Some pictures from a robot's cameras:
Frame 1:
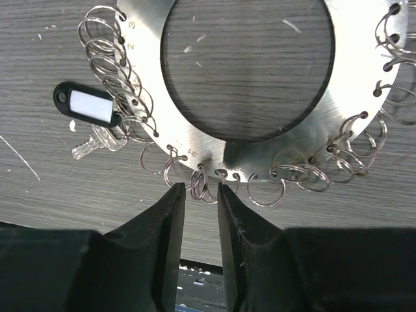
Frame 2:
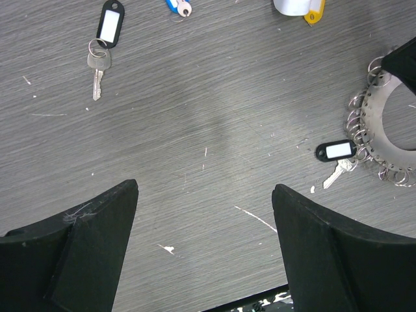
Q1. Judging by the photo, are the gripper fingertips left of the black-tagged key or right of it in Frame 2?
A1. right

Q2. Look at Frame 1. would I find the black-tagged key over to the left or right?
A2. left

